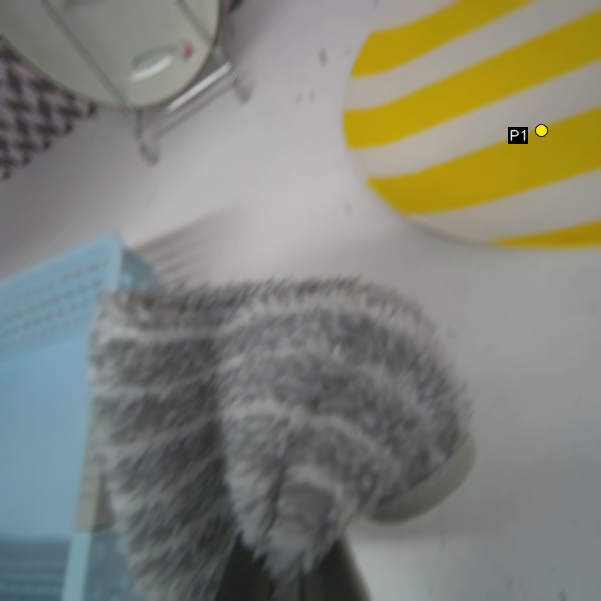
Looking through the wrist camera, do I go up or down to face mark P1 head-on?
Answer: Up
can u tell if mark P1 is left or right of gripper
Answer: Right
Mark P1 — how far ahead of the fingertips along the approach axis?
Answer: 15.2cm
